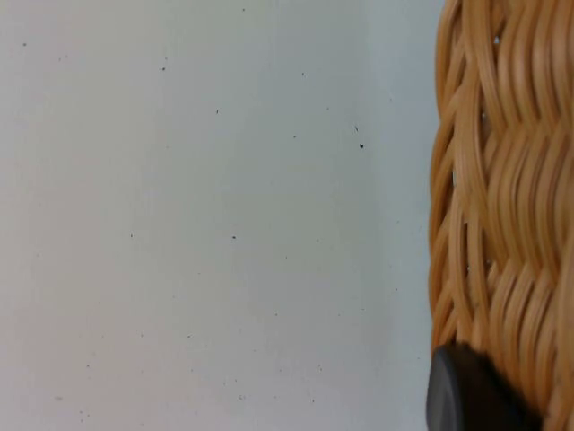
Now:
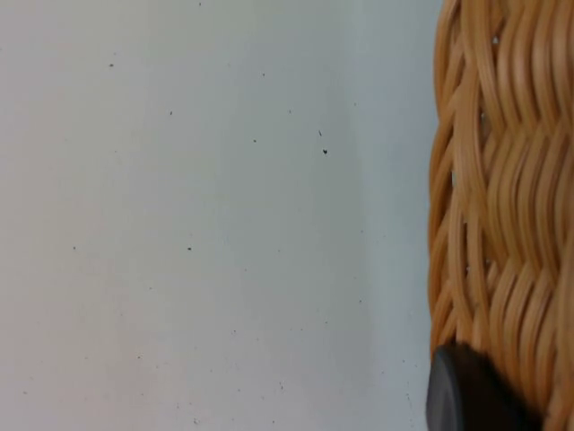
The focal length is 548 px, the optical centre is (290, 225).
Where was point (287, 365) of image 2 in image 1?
[325, 348]
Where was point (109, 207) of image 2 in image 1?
[162, 199]
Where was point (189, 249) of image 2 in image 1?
[234, 238]
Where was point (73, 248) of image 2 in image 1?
[130, 236]
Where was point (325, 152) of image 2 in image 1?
[361, 146]
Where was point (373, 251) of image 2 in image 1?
[409, 242]
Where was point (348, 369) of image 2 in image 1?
[384, 354]
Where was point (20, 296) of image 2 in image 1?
[84, 279]
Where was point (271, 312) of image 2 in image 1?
[310, 299]
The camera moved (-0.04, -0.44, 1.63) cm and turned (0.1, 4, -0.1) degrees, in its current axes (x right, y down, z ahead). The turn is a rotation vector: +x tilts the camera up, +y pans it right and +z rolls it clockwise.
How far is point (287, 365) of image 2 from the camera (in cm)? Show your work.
In image 1: (325, 348)
Lens distortion: small
Corrected for the turn = (325, 348) rotated by (-0.1, -4, 0.1) degrees = (286, 349)
Parallax in y = 349 - 365 = -16 px
Pixels from centre = 349 - 225 = 124 px
Depth = (focal length * move down - pixels from centre * move ahead) / parallax = (548 * (-0.44) - 124 * 1.63) / (-16) = (-241.12 - 202.12) / (-16) = -443.24 / (-16) = 27.7 cm
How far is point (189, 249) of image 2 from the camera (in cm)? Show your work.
In image 1: (234, 238)
Lens distortion: small
Corrected for the turn = (234, 238) rotated by (-0.1, -4, 0.1) degrees = (195, 239)
Parallax in y = 239 - 249 = -10 px
Pixels from centre = 239 - 225 = 14 px
Depth = (focal length * move down - pixels from centre * move ahead) / parallax = (548 * (-0.44) - 14 * 1.63) / (-10) = (-241.12 - 22.82) / (-10) = -263.94 / (-10) = 26.4 cm
